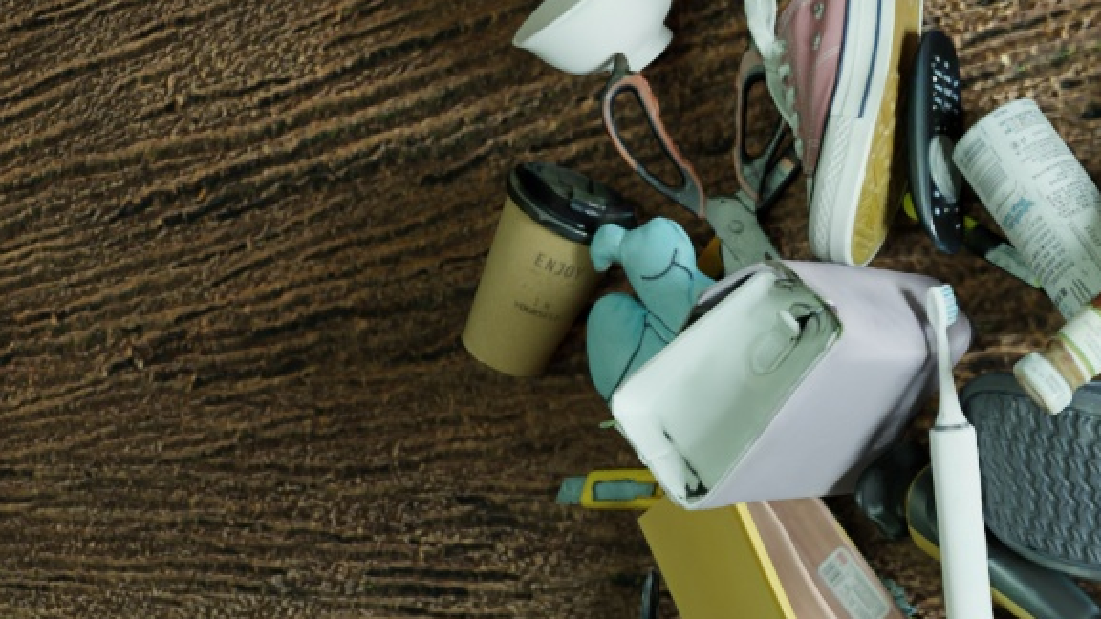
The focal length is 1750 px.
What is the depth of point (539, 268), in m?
1.124
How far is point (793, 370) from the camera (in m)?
0.957
